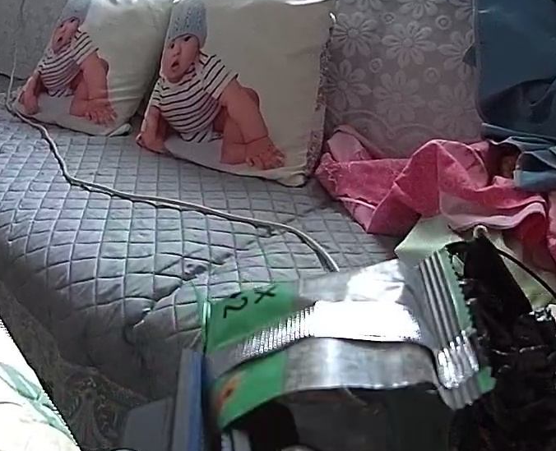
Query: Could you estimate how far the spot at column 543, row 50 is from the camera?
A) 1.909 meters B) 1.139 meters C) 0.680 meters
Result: C
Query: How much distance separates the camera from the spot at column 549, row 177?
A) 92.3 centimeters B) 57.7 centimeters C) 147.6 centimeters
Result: B
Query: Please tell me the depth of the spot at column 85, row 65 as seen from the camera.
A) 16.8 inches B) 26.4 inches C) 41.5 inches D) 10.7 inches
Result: C
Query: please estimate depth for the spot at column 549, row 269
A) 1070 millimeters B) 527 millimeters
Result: B
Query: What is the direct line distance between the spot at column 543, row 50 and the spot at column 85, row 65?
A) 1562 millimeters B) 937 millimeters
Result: B
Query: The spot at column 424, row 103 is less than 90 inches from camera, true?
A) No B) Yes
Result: B
